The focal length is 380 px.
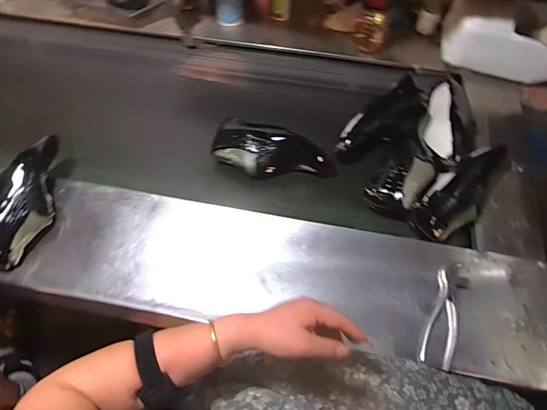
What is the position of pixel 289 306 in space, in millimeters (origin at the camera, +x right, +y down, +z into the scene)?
(20, 121, 448)

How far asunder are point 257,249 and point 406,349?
1.043 ft

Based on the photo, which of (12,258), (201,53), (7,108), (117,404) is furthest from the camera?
(7,108)

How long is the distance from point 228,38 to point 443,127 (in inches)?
24.25

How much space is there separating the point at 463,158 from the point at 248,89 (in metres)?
0.462

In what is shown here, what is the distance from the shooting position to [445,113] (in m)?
0.788

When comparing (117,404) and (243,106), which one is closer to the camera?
(117,404)

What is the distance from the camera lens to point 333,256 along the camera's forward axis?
708 millimetres

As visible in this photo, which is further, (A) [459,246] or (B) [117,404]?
(A) [459,246]

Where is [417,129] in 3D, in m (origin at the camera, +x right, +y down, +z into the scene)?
(0.304, -0.160, 0.794)

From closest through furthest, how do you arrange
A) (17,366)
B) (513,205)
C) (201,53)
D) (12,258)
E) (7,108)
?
(12,258) → (513,205) → (201,53) → (7,108) → (17,366)

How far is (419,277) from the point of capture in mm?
700

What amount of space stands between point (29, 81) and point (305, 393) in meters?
1.233

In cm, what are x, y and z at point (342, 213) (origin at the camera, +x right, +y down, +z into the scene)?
(14.4, 1.7, 78.0)

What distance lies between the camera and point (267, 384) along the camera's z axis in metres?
0.517

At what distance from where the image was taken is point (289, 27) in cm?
105.4

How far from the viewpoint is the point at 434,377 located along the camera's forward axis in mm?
590

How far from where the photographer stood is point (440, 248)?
71.8 cm

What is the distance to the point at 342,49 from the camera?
100.2 cm

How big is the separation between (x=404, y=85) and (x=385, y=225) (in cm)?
33.3

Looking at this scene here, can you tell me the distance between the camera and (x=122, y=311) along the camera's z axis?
2.271 ft

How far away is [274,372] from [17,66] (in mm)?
1228

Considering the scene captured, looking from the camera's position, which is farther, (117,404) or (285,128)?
(285,128)
